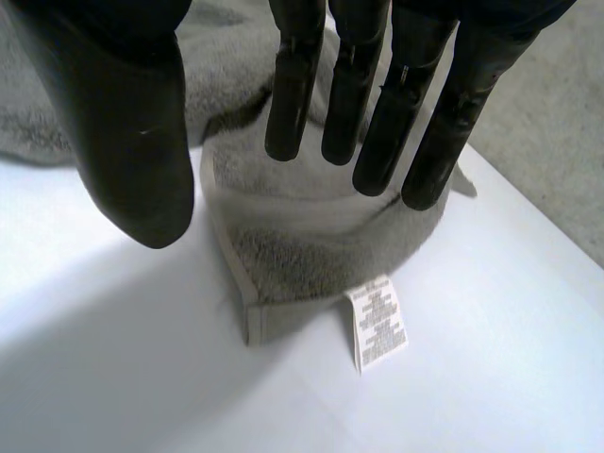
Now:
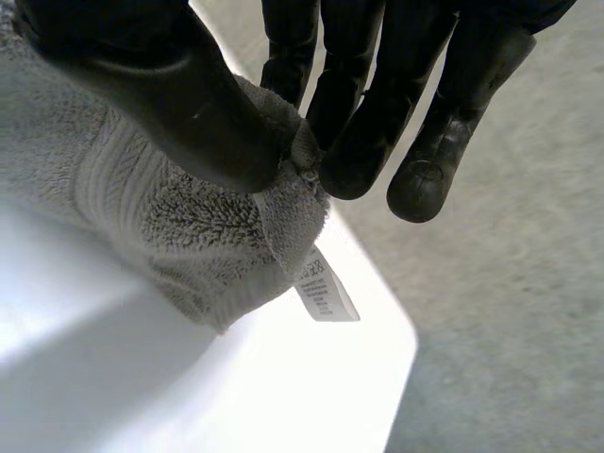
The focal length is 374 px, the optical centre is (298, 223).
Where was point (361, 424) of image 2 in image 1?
out of view
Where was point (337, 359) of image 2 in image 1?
out of view
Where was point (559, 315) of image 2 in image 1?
out of view
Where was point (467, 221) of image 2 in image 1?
out of view
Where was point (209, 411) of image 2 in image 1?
out of view
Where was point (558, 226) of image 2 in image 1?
out of view
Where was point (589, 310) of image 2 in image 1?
out of view
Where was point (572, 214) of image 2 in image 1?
out of view
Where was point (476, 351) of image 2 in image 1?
out of view
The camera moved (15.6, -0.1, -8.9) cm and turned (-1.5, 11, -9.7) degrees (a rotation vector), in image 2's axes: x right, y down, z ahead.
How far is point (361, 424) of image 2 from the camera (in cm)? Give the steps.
In image 1: out of view, so can't triangulate
Estimated depth ≈ 47.7 cm
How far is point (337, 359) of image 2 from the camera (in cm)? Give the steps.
In image 1: out of view, so can't triangulate
Estimated depth ≈ 50.0 cm
